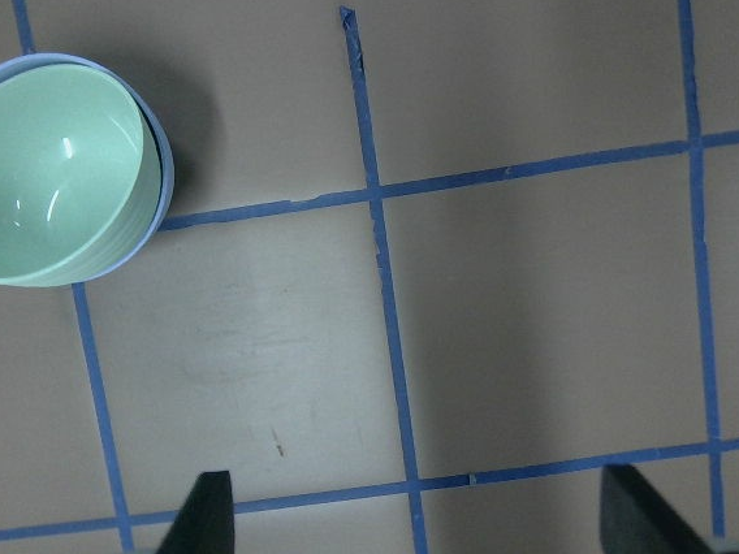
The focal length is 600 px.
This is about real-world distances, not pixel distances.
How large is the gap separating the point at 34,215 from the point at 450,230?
312 mm

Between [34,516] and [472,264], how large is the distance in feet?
1.370

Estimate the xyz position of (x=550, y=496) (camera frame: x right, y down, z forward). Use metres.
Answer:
(0.147, 0.178, 0.495)

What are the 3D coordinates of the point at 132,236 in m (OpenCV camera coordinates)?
(-0.152, -0.026, 0.385)

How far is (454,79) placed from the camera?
0.446 m

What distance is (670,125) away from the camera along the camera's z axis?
449 millimetres

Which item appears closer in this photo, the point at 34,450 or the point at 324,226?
the point at 324,226

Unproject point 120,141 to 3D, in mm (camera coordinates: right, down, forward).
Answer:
(-181, -99, 436)

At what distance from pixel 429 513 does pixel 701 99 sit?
38.4cm

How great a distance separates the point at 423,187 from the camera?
45.9 cm

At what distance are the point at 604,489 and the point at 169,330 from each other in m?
0.396

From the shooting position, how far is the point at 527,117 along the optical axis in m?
0.450

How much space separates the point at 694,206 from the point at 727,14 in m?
0.140

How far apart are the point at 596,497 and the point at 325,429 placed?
0.226 m

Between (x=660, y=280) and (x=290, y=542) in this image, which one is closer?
(x=660, y=280)

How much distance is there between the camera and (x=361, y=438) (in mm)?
489

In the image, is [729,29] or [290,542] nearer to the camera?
[729,29]

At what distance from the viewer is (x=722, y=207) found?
45.6 centimetres

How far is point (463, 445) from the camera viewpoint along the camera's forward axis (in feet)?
1.605

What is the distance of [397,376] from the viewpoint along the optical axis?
48.1cm

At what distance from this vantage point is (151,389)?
486 mm
